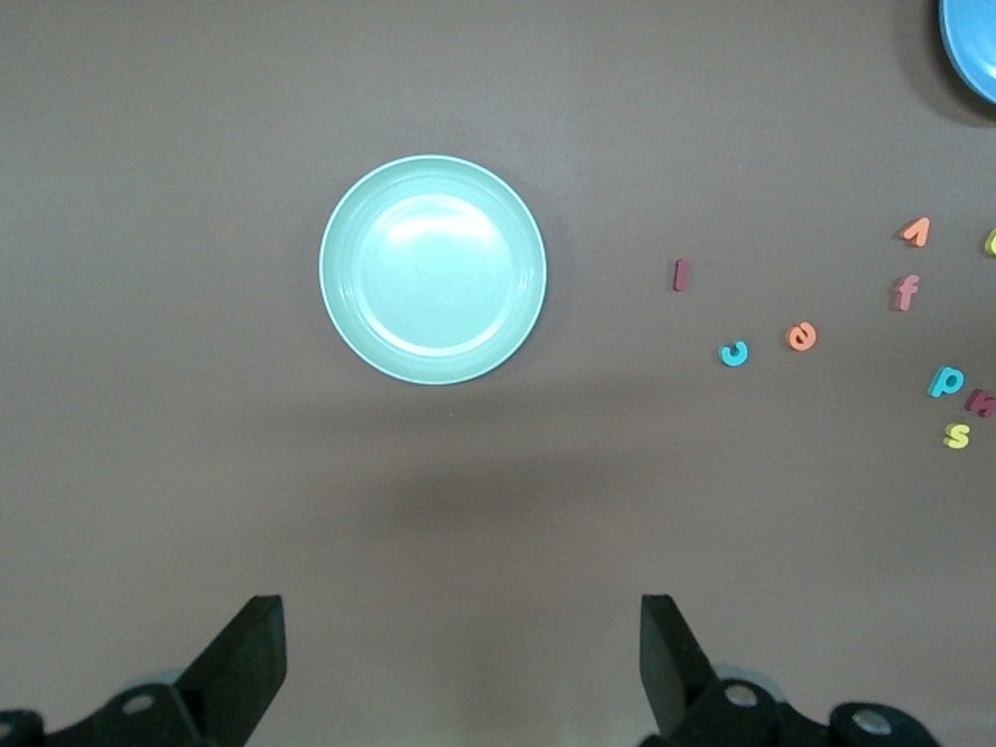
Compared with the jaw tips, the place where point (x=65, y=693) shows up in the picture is lower.
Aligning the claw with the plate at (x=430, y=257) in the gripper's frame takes 5.6cm left and 13.9cm up.
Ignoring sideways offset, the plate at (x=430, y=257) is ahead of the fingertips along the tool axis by 39.2cm.
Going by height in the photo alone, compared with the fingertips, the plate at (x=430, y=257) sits higher.
